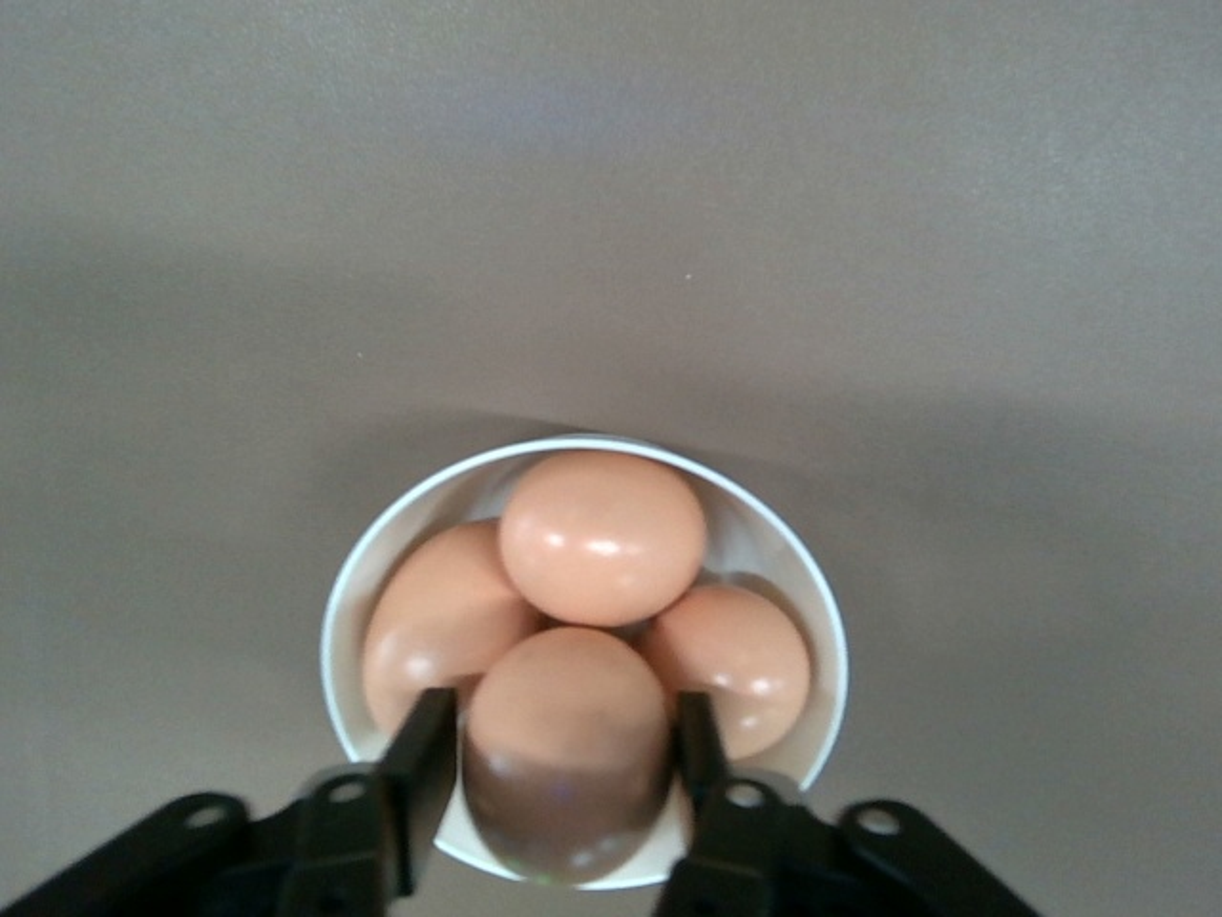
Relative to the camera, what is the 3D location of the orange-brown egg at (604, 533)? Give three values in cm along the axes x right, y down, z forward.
(-0.2, 1.5, 15.5)
